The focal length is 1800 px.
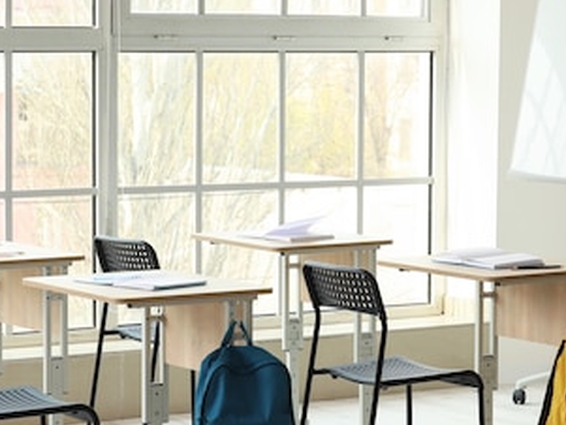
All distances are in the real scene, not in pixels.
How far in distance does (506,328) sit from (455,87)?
2557 mm

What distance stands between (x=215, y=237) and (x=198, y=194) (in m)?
1.12

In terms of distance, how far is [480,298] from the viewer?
599 cm

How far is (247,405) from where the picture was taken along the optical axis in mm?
5021

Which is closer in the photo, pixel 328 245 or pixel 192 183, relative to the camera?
pixel 328 245

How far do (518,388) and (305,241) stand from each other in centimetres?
169

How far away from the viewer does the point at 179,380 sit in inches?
299

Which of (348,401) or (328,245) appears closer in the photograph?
(328,245)

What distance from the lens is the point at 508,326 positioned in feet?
20.2

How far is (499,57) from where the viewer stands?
27.0 feet

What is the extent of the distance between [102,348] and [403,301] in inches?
72.7

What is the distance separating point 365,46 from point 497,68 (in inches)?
24.1

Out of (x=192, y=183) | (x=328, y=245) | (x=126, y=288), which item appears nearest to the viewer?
(x=126, y=288)

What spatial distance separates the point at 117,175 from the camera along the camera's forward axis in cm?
767

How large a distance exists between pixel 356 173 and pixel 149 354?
314 centimetres

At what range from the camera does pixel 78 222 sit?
25.0 ft

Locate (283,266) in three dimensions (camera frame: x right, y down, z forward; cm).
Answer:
(0, 20, 675)

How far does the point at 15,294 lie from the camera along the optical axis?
6.25m

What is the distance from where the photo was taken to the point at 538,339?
6.06 metres

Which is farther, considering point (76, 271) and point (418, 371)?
point (76, 271)

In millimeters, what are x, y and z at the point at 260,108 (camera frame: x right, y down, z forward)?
(-101, -467, 8040)

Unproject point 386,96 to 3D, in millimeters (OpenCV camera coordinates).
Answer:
(485, -542, 8436)

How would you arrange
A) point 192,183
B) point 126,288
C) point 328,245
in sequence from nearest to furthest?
point 126,288 < point 328,245 < point 192,183
